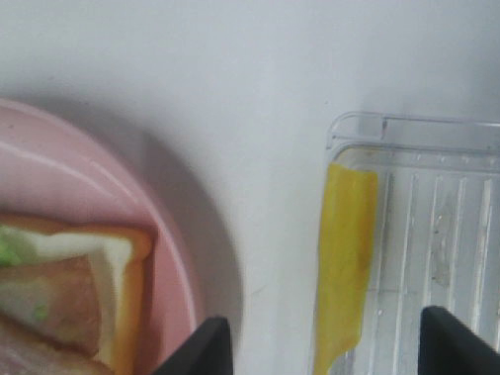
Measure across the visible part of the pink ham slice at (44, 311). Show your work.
Real size ≈ 3.9 cm
Opposite edges: (10, 316), (98, 304)
Size in pixels = √((98 - 10)² + (316 - 304)²) = 89 px
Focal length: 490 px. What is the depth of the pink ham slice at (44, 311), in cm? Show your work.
Depth = focal length · real size / size in pixels = 490 · 3.9 / 89 = 21.5 cm
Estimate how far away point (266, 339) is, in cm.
24.1
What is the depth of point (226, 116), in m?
0.234
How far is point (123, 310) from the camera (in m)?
0.220
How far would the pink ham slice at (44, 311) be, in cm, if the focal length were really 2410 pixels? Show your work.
Depth = focal length · real size / size in pixels = 2410 · 3.9 / 89 = 105.6 cm
